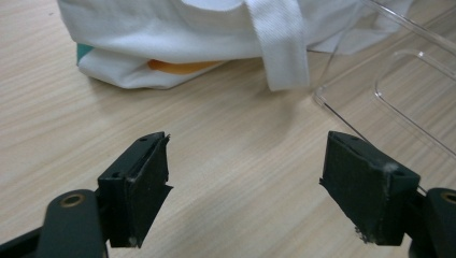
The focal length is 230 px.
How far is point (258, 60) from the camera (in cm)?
20.6
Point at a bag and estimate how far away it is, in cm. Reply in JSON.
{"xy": [153, 42], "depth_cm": 14.7}
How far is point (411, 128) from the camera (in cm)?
17.3
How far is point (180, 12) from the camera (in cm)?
13.7
